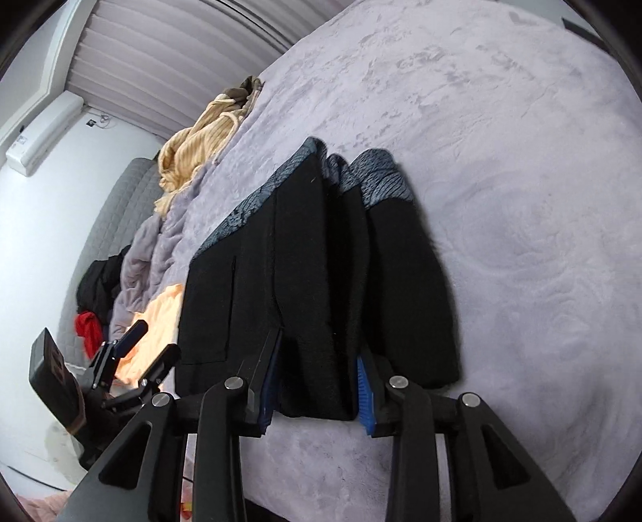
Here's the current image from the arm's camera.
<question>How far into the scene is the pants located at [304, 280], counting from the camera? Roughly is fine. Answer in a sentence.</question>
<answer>From where the picture was taken, the pants located at [304, 280] is about 13 cm away.</answer>
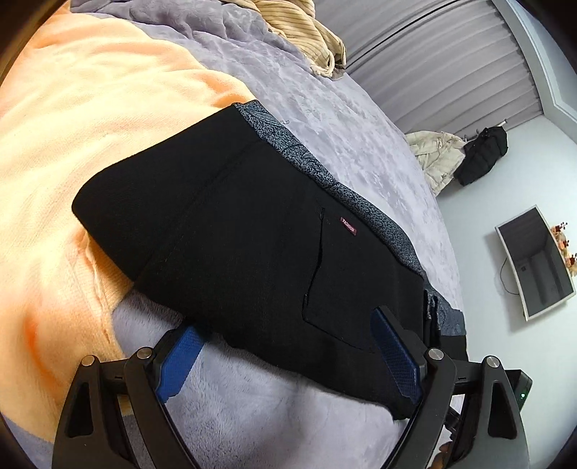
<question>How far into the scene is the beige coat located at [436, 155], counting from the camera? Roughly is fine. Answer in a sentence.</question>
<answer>From where the picture was taken, the beige coat located at [436, 155] is about 155 cm away.</answer>
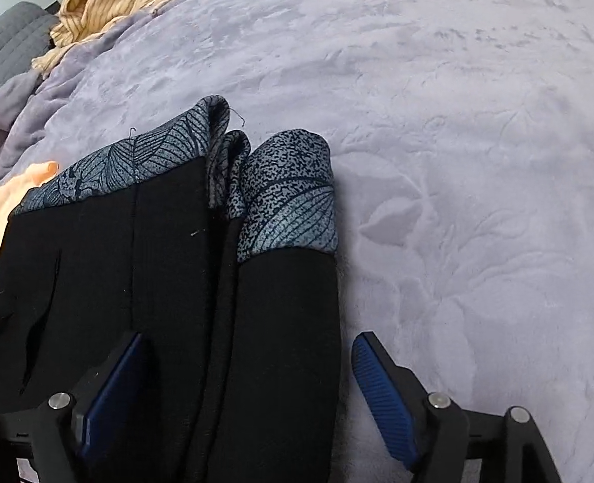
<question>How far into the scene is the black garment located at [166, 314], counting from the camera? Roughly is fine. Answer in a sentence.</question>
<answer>From where the picture was taken, the black garment located at [166, 314] is about 11 cm away.</answer>
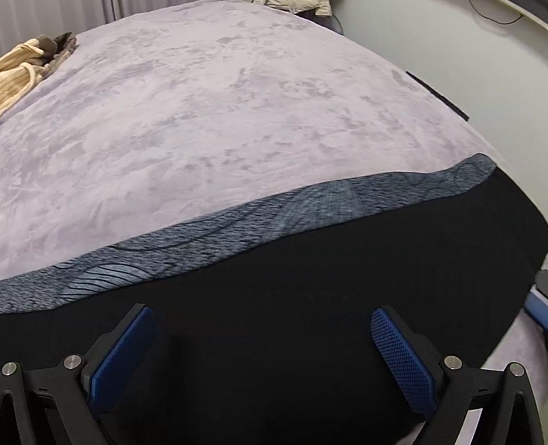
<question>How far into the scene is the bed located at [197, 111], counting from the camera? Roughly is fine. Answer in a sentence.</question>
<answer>From where the picture was taken, the bed located at [197, 111] is about 27 cm away.</answer>
